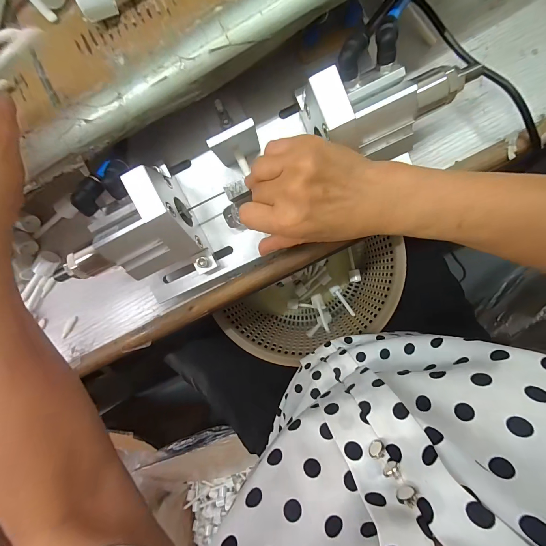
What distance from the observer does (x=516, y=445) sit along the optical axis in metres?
0.16

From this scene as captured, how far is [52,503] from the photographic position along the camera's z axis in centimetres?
17.9

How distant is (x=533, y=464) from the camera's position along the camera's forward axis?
0.15 m

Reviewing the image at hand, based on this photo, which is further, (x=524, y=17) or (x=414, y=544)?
(x=524, y=17)

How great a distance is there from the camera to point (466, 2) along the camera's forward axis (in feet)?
0.90

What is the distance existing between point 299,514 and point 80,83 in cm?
32.9

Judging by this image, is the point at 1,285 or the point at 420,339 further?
the point at 420,339

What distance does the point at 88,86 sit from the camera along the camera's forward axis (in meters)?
0.21

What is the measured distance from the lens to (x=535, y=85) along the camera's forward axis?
267mm

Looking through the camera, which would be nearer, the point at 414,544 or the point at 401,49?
the point at 414,544

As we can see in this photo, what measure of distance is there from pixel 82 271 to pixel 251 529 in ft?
0.75

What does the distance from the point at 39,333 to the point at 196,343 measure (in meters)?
0.27

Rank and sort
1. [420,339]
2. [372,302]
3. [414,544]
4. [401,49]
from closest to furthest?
[414,544] < [420,339] < [401,49] < [372,302]

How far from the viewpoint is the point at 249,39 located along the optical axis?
18.4cm

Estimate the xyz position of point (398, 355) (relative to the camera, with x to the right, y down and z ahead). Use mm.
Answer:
(120, 79, 272)

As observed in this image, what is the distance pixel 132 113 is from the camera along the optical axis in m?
0.20

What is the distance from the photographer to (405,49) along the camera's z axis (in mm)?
286

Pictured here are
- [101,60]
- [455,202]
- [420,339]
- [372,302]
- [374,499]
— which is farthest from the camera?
[372,302]

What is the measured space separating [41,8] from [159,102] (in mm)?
113

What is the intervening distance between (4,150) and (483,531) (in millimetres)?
315

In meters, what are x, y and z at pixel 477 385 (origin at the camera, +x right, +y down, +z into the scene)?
(0.133, 0.073, 0.183)

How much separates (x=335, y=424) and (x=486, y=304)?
719 mm

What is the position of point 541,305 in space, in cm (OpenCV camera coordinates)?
(55.1, 6.6, 58.3)
